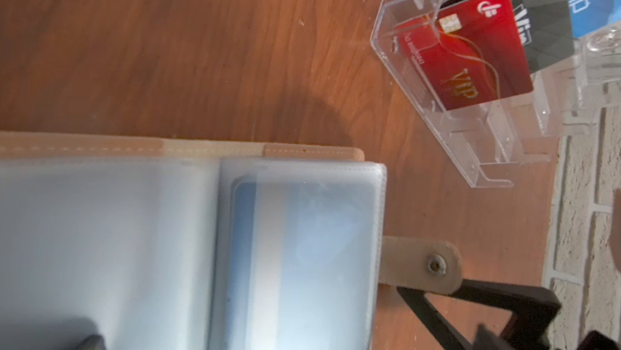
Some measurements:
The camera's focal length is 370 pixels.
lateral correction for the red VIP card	right
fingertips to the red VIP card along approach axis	13.2 cm
